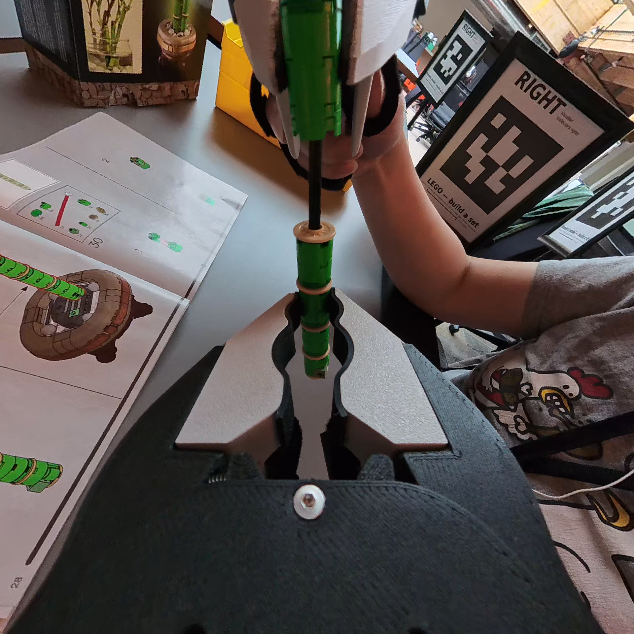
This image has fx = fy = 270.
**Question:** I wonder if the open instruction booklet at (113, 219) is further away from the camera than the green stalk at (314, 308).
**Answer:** Yep

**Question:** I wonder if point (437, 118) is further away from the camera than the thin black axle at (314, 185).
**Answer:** Yep

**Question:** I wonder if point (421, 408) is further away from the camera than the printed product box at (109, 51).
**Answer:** Nope

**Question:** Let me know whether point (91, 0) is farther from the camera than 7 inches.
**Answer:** Yep

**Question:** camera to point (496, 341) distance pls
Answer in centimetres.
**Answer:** 173.4 centimetres

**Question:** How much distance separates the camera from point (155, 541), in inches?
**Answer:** 1.8 inches

